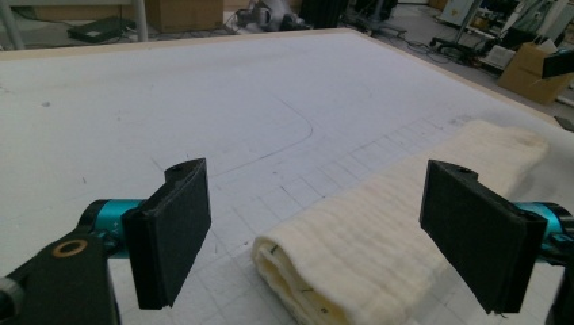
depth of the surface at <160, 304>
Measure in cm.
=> 6.9 cm.
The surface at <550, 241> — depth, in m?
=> 0.066 m.
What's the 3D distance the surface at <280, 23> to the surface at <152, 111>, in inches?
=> 91.6 in.
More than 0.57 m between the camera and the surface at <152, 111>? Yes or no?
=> No.
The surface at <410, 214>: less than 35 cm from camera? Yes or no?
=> Yes.
